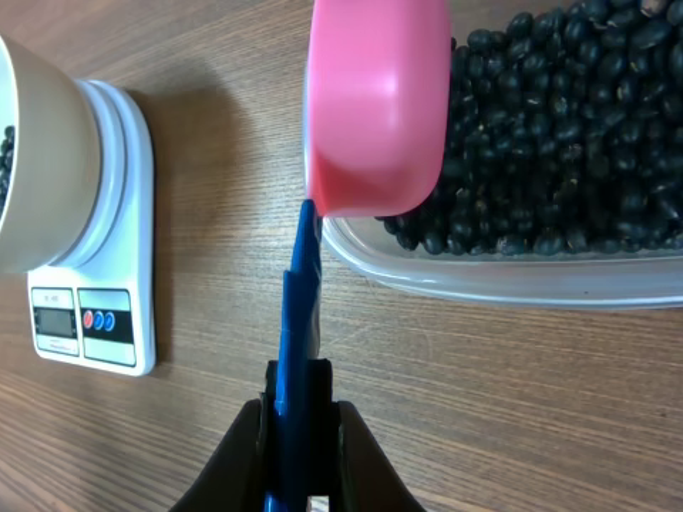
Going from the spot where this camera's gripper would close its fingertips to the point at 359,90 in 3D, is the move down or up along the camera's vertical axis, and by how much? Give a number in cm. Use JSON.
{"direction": "up", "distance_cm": 7.7}

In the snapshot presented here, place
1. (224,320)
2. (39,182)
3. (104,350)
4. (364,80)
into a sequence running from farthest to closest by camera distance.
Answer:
(104,350)
(224,320)
(39,182)
(364,80)

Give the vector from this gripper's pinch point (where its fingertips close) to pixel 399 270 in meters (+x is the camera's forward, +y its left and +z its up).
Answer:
(0.063, -0.027, 0.030)

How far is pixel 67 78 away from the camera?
0.923 feet

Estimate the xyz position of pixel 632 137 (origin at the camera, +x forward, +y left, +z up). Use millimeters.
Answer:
(164, -98, 40)

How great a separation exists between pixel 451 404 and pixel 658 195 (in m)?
0.12

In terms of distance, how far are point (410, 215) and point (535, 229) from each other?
0.04 m

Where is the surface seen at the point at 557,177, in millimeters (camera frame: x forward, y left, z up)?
(178, -80, 29)

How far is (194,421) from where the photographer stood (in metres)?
0.30

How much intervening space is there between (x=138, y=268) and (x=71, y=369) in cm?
14.9

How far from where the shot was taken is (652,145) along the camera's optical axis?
0.16 m

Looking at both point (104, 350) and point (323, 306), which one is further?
point (104, 350)

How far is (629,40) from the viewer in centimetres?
16.2

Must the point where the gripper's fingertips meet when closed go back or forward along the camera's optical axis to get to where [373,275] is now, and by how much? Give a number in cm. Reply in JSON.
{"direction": "forward", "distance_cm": 6.7}

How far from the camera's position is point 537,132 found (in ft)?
0.60

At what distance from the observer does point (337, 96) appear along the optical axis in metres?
0.12

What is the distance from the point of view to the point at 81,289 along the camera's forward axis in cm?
33.3

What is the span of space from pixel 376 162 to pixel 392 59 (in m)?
0.03

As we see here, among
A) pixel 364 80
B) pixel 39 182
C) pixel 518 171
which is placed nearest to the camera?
pixel 364 80

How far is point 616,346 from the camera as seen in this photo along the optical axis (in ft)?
0.61

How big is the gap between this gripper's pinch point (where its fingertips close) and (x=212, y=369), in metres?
0.22

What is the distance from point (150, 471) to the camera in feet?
1.06

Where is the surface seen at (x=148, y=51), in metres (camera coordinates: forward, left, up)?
(0.335, 0.145, 0.154)

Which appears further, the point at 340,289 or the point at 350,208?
the point at 340,289

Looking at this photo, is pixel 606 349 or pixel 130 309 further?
pixel 130 309

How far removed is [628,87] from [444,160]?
0.07m

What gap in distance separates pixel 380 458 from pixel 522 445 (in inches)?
6.26
